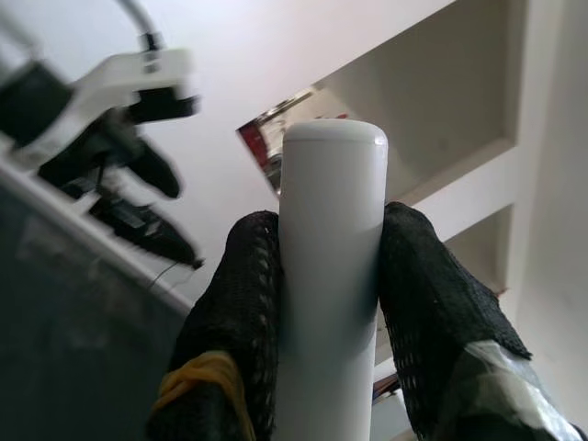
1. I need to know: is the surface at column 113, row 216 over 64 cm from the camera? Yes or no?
no
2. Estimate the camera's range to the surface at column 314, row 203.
8.0 cm
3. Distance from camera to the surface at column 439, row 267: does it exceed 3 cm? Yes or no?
yes
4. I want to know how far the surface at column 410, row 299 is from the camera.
7.0 cm
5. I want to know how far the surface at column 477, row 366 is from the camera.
6.3 cm
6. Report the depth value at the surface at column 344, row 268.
8.1 cm
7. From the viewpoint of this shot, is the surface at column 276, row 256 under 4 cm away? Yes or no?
no
